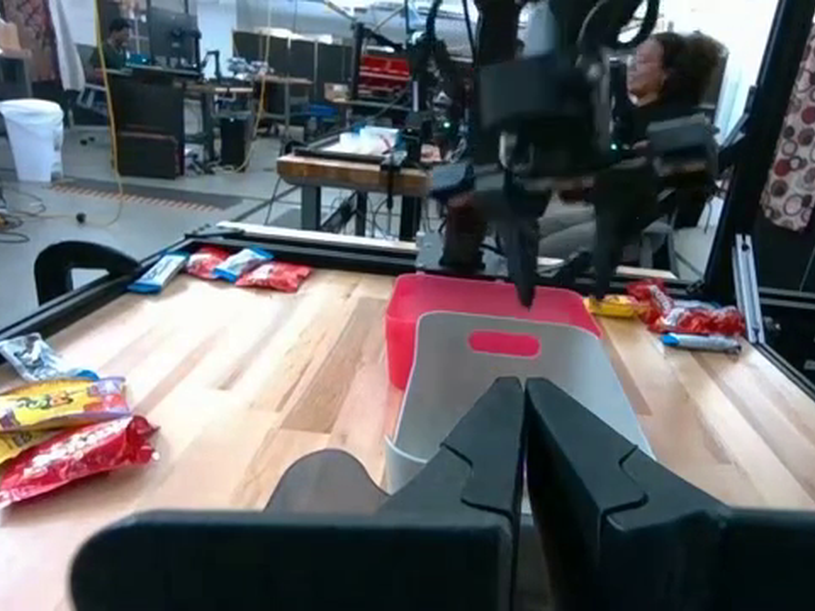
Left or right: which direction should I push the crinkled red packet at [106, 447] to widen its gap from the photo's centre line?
Left
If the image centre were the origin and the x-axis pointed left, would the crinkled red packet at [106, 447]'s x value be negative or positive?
Positive
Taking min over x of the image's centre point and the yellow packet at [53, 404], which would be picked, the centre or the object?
The object
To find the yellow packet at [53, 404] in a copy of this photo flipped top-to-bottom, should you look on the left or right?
Left
